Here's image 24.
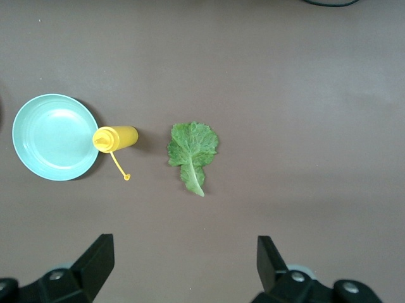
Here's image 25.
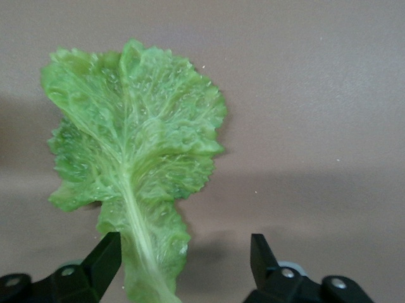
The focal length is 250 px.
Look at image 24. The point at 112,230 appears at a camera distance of 61.1 centimetres.
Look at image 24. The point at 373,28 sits 54.3 centimetres from the camera.
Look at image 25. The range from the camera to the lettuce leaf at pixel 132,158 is 14.7 centimetres.
